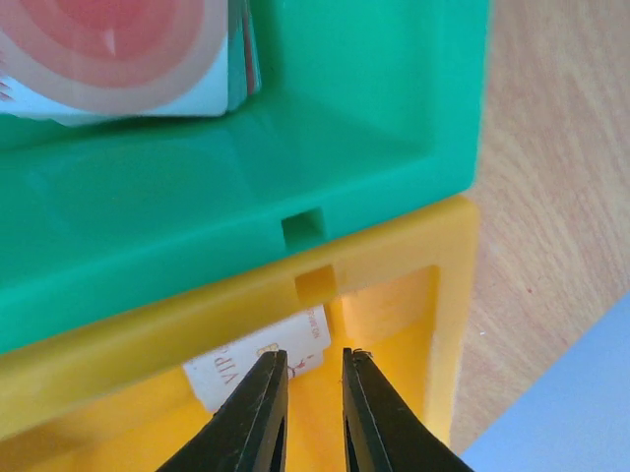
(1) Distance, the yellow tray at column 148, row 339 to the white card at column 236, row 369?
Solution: 10.6 centimeters
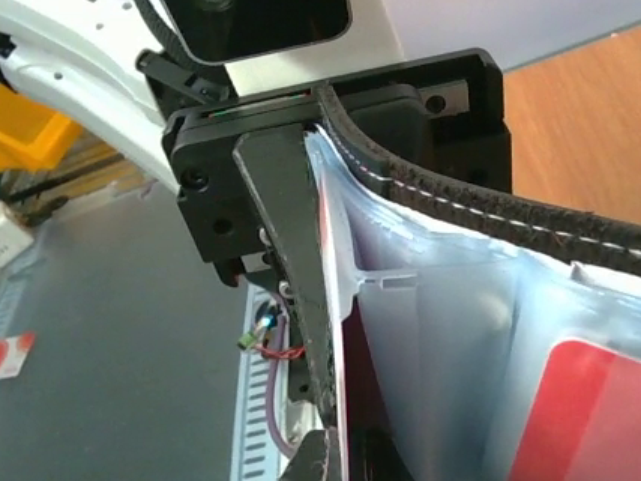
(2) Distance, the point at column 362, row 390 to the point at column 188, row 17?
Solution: 9.0 centimeters
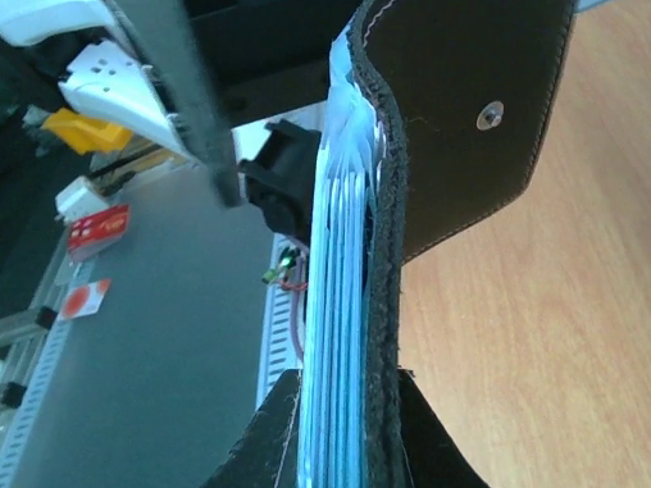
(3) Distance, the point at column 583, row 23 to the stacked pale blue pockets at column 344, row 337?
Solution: 64.2 centimeters
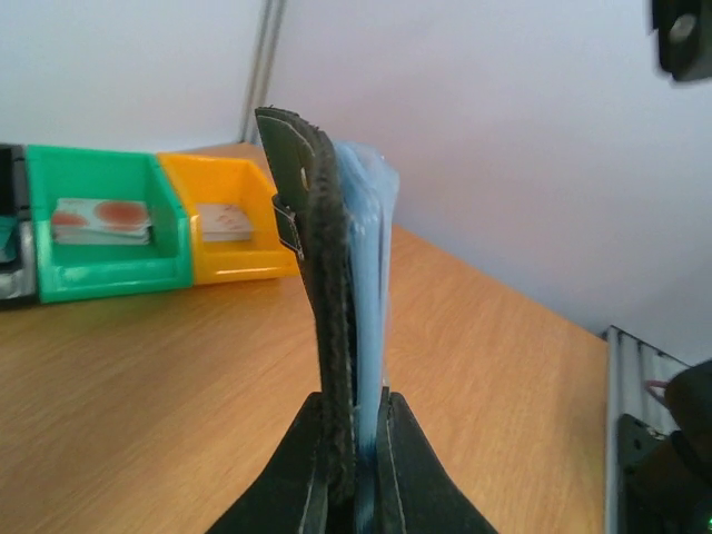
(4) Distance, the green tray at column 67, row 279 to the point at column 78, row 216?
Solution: 12.3 centimeters
